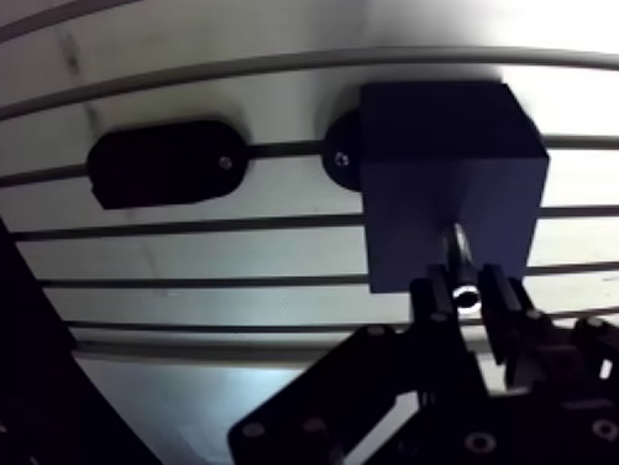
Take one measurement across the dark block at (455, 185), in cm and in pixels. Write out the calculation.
Real size ≈ 7.3 cm
Edge pixels: (362, 188), (543, 183)
Size in pixels = √((543 − 362)² + (188 − 183)²) = 181 px
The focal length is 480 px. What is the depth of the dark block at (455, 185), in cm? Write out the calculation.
Depth = focal length × real size ÷ size in pixels = 480 × 7.3 ÷ 181 = 19.4 cm
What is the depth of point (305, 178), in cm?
26.7
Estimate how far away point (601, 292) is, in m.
0.330
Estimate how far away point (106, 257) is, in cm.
30.3
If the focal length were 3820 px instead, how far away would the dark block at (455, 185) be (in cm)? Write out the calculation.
Depth = focal length × real size ÷ size in pixels = 3820 × 7.3 ÷ 181 = 154.1 cm
